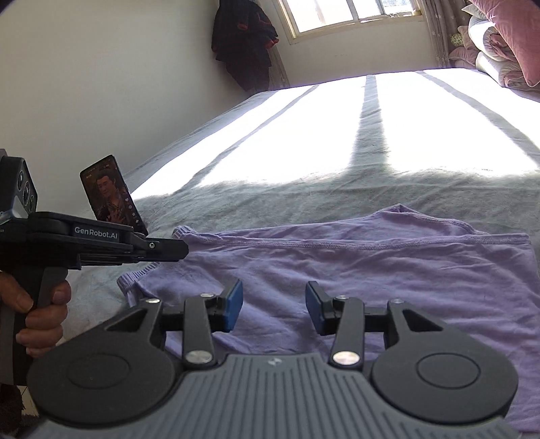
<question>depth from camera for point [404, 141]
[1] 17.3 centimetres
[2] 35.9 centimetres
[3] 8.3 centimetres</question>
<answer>[2]</answer>
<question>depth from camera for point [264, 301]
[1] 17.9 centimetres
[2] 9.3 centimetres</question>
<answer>[1]</answer>
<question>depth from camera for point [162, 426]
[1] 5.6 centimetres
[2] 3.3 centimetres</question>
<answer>[2]</answer>
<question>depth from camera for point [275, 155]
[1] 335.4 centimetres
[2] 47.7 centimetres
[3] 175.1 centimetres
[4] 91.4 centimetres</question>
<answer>[2]</answer>
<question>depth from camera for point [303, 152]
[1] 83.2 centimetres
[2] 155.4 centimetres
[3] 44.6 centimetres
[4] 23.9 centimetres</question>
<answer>[3]</answer>
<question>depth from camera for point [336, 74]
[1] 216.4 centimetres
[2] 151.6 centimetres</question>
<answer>[1]</answer>
